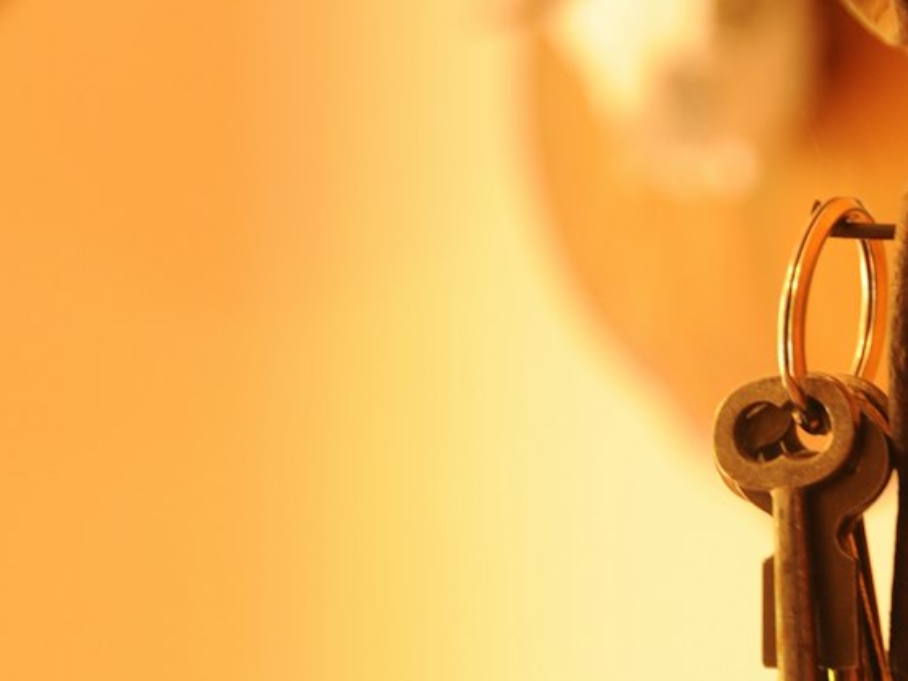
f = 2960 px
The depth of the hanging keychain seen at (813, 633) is 41.2 cm.
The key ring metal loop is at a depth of 42.8 cm.
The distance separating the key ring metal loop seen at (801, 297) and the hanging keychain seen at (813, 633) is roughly 4.8 cm.
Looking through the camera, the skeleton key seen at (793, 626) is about 41.2 cm away.
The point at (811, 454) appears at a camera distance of 41.5 cm.
